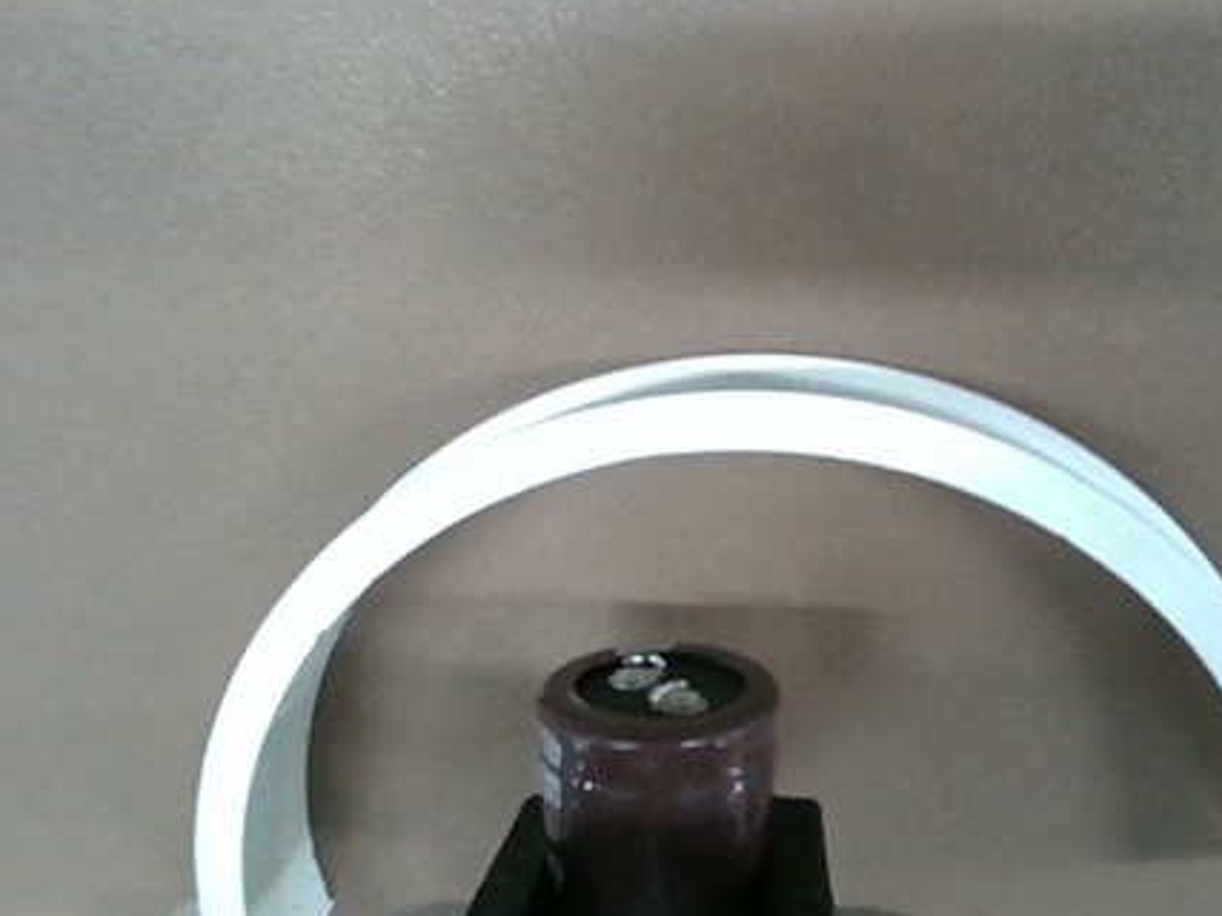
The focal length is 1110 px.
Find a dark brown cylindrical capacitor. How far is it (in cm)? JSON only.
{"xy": [659, 754], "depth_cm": 12.9}
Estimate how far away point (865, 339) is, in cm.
15.1
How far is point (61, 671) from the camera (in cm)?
17.8
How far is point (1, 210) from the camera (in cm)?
15.3
